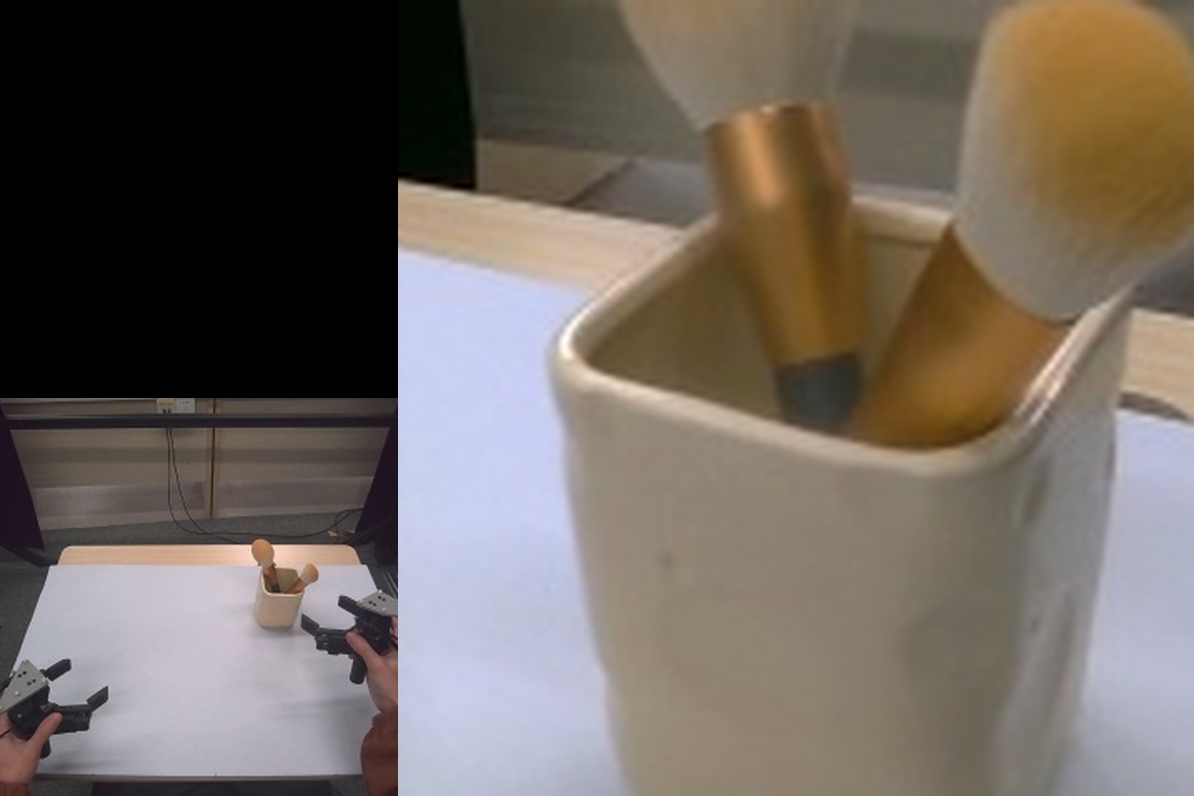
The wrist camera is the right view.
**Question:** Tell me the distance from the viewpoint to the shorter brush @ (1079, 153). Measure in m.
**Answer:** 0.139

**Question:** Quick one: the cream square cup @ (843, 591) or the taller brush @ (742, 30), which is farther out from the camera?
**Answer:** taller brush

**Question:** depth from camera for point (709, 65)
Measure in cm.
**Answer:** 21.5

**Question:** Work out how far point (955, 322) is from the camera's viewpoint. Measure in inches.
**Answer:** 6.6

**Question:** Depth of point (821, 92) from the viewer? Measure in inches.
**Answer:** 8.9

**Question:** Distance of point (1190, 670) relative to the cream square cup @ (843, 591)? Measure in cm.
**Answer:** 13.6

